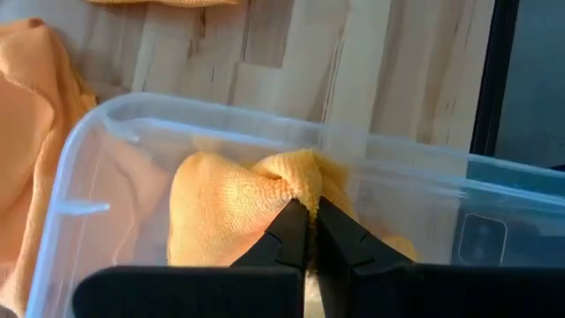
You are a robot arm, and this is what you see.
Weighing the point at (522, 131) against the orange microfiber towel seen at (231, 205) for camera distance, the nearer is the orange microfiber towel seen at (231, 205).
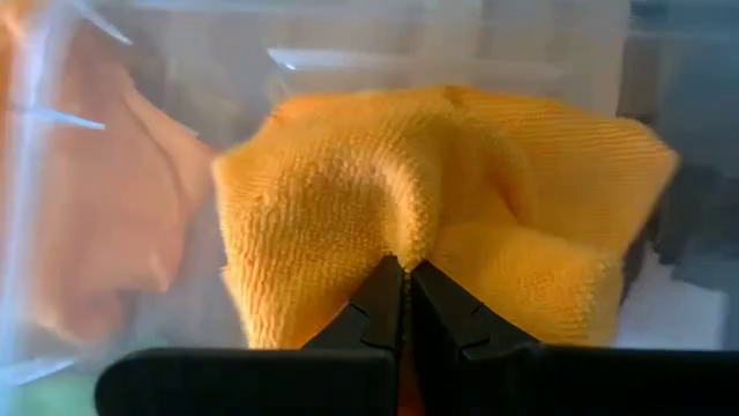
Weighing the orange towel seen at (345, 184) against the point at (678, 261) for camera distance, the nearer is the orange towel seen at (345, 184).
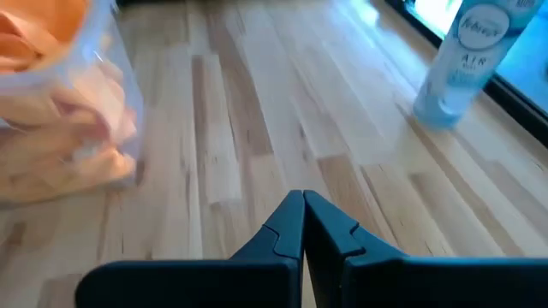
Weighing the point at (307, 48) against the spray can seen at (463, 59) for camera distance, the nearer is the spray can seen at (463, 59).
